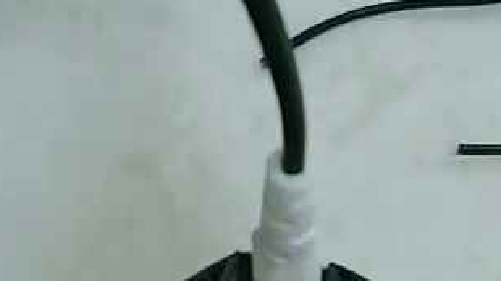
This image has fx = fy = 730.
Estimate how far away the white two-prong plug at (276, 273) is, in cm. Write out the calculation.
Real span ≈ 1.2 cm
Opposite edges: (252, 272), (320, 276)
Span in the image = sqrt((320 - 252)^2 + (276 - 272)^2) = 68 px
Depth = focal length * real span / span in the image = 730 * 1.2 / 68 = 12.9 cm
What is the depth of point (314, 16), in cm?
29.5
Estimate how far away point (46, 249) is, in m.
0.25
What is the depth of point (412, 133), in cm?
26.9
